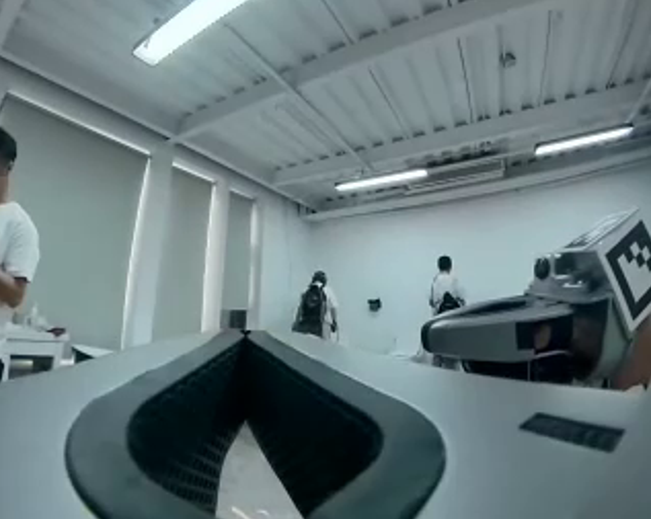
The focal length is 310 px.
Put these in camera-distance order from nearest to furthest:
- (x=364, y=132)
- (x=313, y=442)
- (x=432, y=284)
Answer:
(x=313, y=442) → (x=364, y=132) → (x=432, y=284)

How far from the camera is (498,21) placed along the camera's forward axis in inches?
62.53

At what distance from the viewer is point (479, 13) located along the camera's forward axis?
1568 mm

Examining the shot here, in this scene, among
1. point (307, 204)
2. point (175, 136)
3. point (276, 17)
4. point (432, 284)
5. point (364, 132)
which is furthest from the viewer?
point (307, 204)

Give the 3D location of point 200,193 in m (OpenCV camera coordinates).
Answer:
(-1.511, -0.765, 3.489)

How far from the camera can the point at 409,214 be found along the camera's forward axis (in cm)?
483.2

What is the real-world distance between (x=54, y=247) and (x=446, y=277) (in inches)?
175.42

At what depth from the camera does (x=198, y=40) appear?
1730 millimetres

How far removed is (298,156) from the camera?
3910 millimetres

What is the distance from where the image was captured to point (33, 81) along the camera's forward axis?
1566 millimetres

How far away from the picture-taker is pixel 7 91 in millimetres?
1384

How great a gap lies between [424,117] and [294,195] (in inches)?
90.29

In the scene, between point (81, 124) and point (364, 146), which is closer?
point (81, 124)

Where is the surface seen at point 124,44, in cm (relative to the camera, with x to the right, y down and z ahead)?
(-148.4, -159.6, 161.4)

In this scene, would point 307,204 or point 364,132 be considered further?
point 307,204

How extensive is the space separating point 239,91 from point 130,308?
7.667ft

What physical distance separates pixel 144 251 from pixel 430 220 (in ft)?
12.834

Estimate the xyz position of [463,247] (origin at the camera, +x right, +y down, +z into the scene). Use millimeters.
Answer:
(1979, -120, 4532)

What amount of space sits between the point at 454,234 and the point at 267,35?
379.3 centimetres

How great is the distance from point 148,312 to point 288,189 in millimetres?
2724

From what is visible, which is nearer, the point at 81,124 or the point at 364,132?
the point at 81,124

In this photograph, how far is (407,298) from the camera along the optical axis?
4796mm

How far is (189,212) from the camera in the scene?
3.340 m
